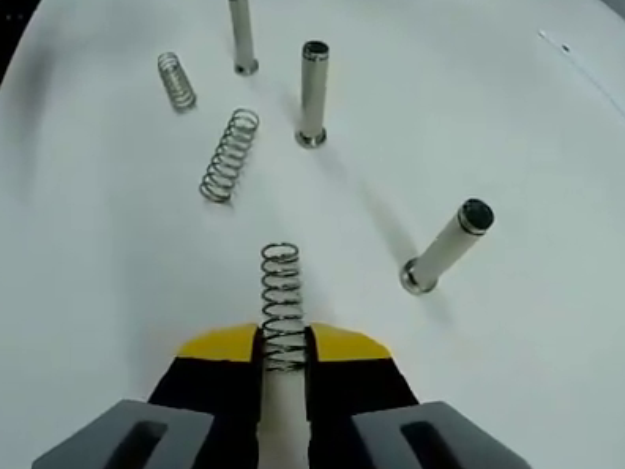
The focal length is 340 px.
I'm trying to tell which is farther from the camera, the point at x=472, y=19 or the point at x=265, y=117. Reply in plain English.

The point at x=472, y=19, by depth.

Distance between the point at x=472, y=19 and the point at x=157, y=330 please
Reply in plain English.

I get 37.3 cm.

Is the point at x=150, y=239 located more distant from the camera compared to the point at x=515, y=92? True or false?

false

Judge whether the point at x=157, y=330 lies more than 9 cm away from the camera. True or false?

true

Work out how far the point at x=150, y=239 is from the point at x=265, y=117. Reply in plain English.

Somewhere around 9.4 cm.

